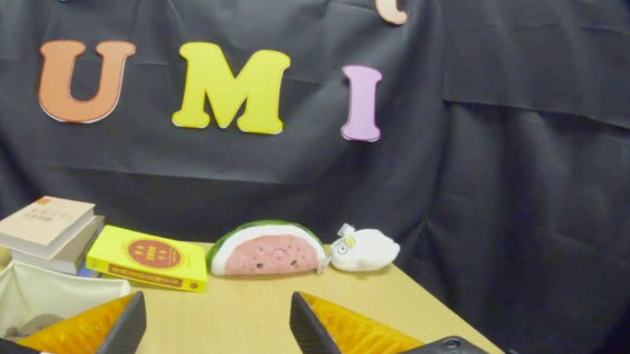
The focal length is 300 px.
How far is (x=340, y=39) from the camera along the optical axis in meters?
0.999

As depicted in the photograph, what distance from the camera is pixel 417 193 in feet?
4.078

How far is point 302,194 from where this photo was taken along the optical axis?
1.026 meters

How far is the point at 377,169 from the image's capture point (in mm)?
1146

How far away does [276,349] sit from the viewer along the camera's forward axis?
432mm

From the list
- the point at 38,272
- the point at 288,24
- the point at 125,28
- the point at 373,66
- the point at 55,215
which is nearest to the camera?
the point at 38,272

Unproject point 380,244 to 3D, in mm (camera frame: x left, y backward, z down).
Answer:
(-185, -776, 203)

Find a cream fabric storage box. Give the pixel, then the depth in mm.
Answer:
(18, 297), 227 mm

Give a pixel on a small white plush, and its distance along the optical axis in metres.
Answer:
(364, 249), 0.765 metres

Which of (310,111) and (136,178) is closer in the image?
(136,178)

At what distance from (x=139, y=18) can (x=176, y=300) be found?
0.949 metres

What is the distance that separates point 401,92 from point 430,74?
0.720 ft

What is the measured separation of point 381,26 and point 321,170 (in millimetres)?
732

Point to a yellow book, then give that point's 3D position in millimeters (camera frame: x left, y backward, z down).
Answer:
[147,259], at (342, -542, 209)

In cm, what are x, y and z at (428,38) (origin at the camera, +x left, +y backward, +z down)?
(-58.8, -119.9, -71.4)

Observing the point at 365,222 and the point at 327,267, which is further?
the point at 365,222

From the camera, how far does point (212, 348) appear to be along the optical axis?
1.301 ft

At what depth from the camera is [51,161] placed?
26.05 inches

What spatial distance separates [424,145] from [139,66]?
3.704 feet

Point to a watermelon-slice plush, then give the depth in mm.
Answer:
[268, 251], 668 mm

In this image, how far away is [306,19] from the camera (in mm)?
935
